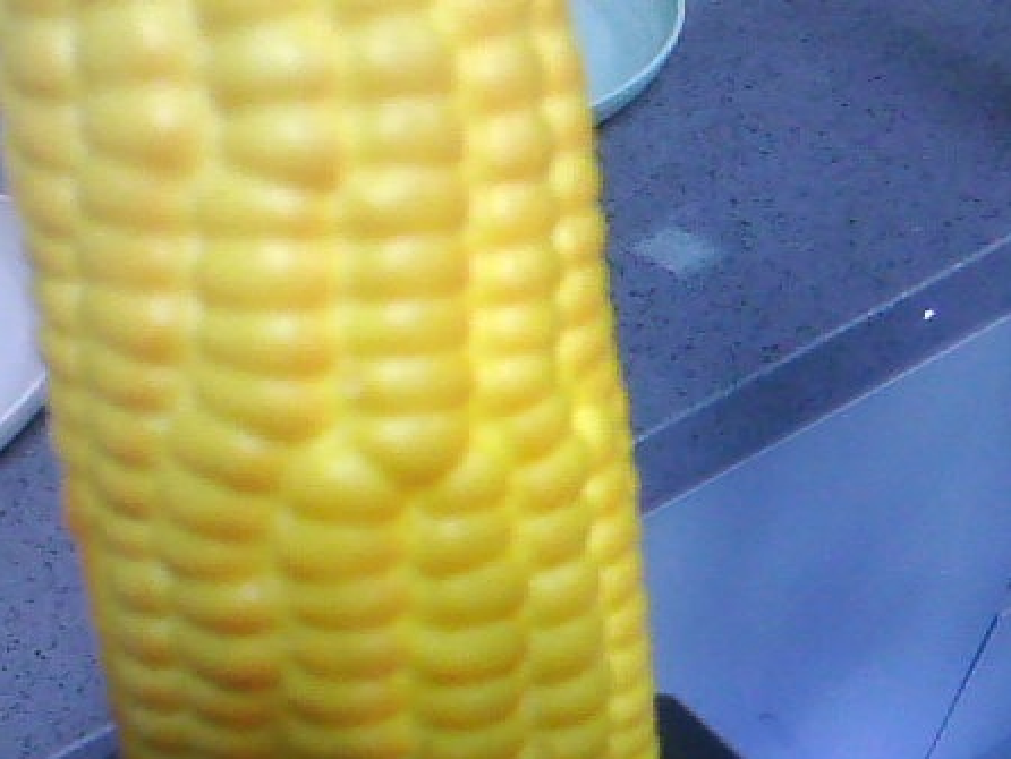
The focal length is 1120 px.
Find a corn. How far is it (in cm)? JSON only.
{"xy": [313, 227], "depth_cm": 6.8}
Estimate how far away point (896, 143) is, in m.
0.483
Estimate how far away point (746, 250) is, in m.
0.453
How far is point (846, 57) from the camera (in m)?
0.527
